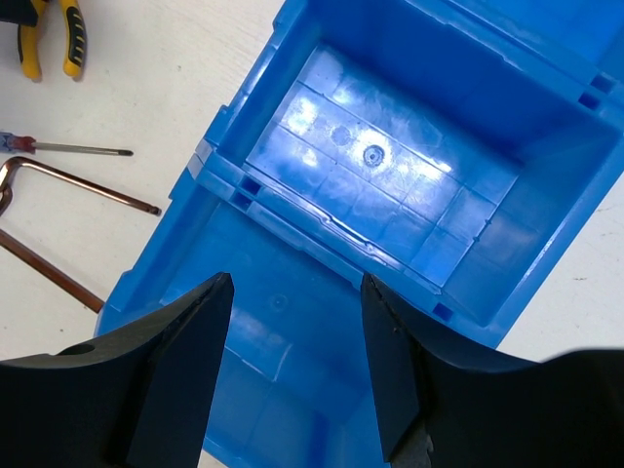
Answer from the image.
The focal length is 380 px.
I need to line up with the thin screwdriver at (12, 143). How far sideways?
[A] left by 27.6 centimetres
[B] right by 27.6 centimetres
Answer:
A
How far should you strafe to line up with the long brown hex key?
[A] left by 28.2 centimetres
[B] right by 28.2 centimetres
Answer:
A
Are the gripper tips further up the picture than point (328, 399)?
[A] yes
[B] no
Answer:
A
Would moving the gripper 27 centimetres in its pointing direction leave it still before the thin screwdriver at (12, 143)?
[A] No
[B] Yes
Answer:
A
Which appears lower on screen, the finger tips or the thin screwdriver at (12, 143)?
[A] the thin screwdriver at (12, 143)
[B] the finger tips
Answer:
B
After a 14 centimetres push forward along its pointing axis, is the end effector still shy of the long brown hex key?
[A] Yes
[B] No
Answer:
A
